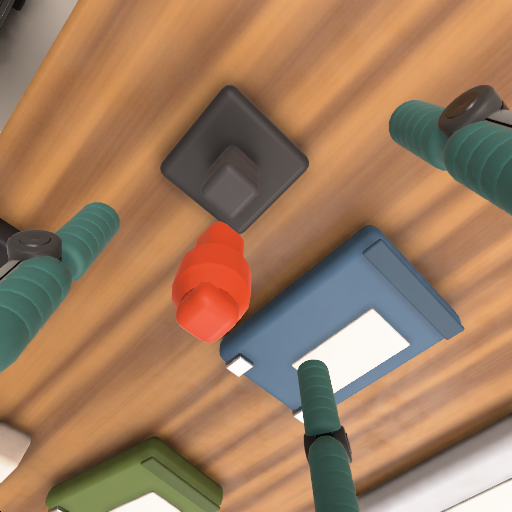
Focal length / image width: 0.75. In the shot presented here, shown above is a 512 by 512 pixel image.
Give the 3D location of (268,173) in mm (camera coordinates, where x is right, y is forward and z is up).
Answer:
(9, 274, 58)

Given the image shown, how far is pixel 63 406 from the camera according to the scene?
417mm

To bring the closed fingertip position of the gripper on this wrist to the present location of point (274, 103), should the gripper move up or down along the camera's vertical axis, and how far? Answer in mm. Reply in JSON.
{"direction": "up", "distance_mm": 103}

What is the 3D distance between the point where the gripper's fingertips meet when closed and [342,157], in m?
0.150

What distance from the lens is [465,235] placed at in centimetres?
31.7

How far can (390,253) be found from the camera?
0.292 m

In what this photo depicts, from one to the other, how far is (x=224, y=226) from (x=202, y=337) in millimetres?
55

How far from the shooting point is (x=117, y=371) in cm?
39.2

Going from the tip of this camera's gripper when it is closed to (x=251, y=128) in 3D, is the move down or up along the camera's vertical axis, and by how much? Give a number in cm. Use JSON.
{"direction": "up", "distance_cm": 8.3}

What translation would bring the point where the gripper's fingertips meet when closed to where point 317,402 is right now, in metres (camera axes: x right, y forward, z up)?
(0.020, 0.006, -0.067)

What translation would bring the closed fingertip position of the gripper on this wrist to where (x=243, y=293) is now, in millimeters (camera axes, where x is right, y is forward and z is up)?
(-11, -35, -15)

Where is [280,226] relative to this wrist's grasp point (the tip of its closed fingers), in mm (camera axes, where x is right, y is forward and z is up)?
(13, 147, 22)

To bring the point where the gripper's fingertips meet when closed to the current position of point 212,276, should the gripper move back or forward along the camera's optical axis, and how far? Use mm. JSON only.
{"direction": "back", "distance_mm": 40}

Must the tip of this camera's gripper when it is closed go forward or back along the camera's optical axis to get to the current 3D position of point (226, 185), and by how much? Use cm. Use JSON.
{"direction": "forward", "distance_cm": 6.0}

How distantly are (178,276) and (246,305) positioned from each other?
0.025 m

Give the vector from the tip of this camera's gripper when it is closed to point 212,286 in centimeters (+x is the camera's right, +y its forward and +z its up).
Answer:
(-2.1, -4.3, -1.2)

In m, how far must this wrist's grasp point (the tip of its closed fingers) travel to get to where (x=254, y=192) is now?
0.072

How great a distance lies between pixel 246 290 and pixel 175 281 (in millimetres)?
24

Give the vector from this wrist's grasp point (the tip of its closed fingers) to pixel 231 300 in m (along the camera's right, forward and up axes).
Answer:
(-0.015, -0.041, -0.016)

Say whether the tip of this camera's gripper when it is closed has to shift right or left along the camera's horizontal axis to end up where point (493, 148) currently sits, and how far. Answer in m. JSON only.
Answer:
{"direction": "right", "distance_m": 0.043}
